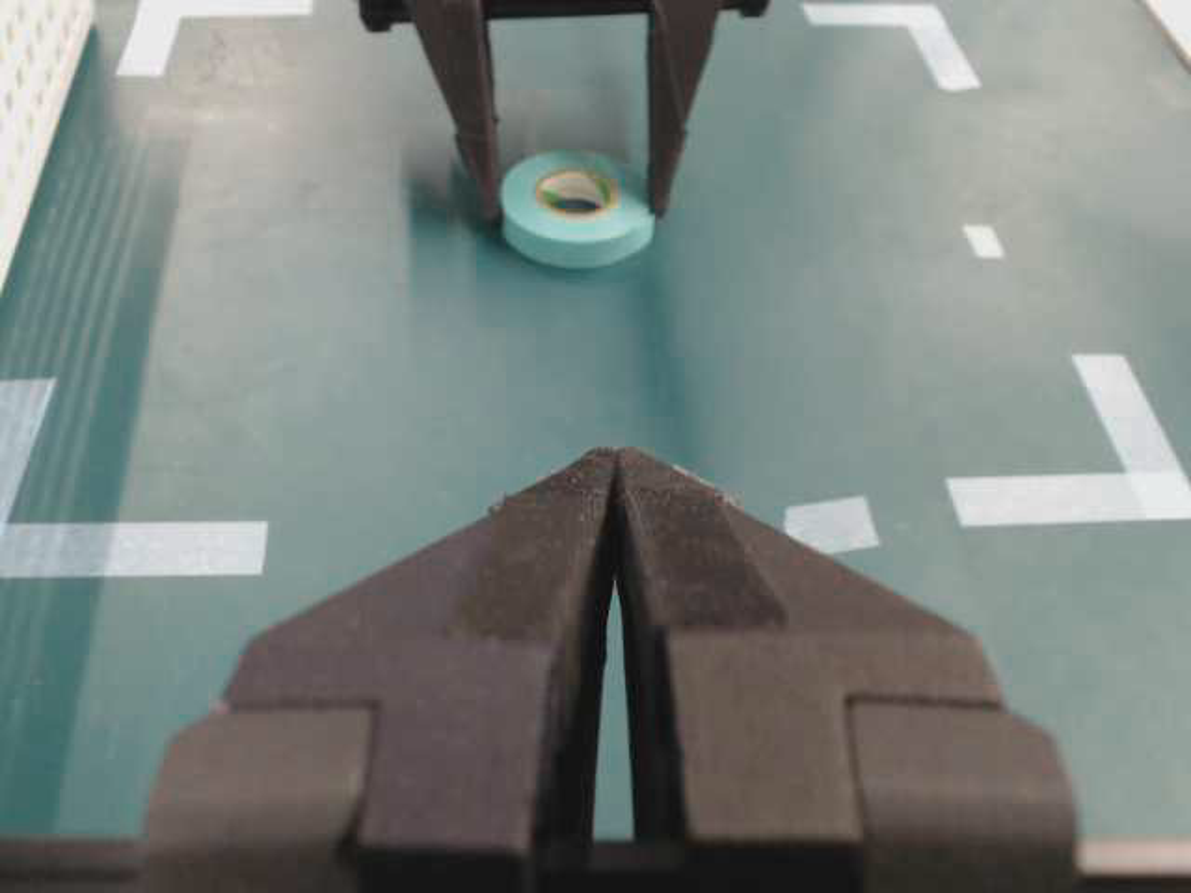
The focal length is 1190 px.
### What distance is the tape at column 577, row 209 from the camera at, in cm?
41.5 cm.

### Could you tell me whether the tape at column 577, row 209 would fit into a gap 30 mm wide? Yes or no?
No.

